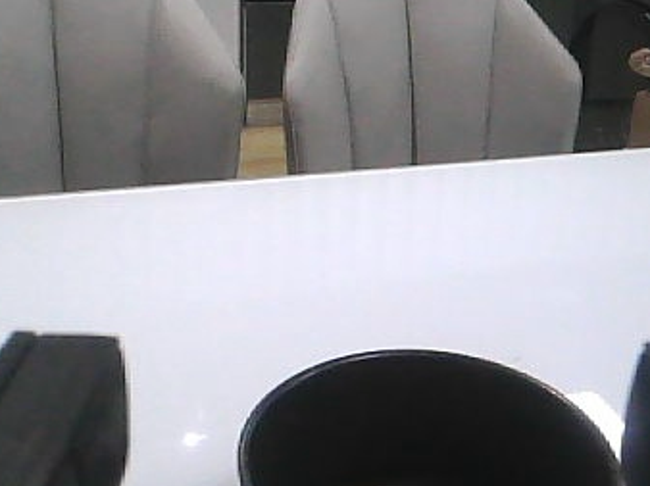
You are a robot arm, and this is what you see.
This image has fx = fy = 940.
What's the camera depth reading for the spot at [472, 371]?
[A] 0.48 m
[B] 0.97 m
A
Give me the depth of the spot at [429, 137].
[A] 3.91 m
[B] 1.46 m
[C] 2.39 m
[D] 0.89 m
B
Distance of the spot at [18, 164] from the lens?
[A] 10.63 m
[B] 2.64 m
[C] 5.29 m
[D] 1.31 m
D
